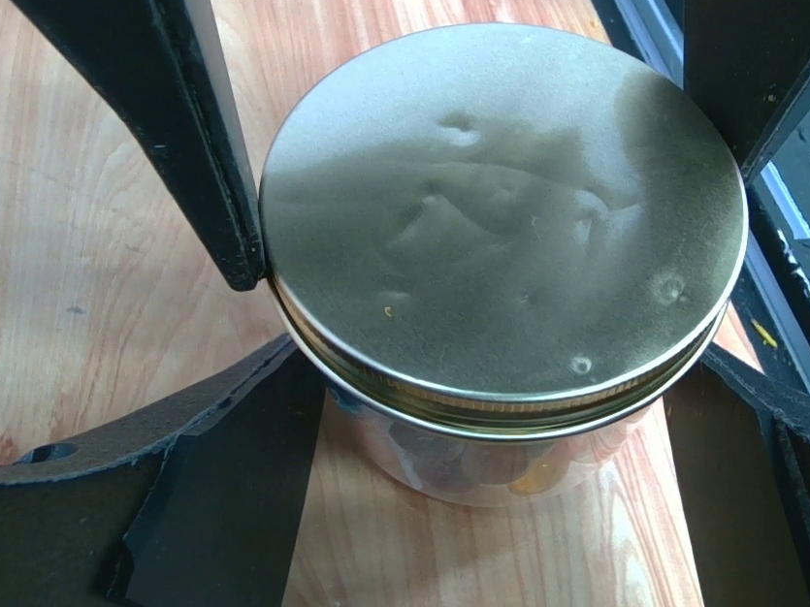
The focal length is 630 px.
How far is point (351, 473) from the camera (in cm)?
14.5
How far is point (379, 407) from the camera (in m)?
0.093
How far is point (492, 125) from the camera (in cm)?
11.0
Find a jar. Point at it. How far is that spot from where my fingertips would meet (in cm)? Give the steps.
Where the fingertips would meet: pixel (495, 344), depth ≈ 14.9 cm
Jar: pixel (504, 212), depth ≈ 10.1 cm
Forward = object depth - fingertip depth = 10.1 - 14.9 = -4.8 cm
Right of the fingertips ≈ 0.2 cm
Down from the fingertips ≈ -2.7 cm
Distance = sqrt(forward^2 + right^2 + down^2) = sqrt((-4.8)^2 + 0.2^2 + (-2.7)^2) = 5.5 cm
